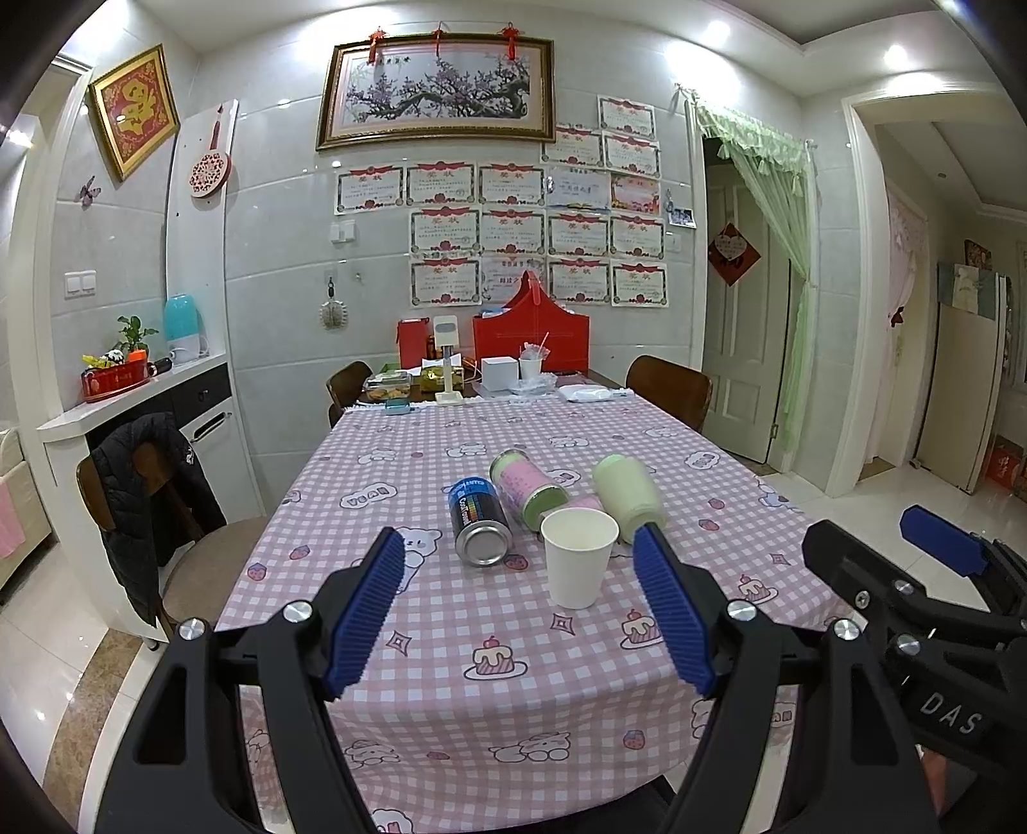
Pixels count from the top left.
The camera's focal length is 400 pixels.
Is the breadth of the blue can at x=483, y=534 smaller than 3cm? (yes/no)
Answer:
no
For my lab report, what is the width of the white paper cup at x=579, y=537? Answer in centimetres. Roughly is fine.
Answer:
6cm
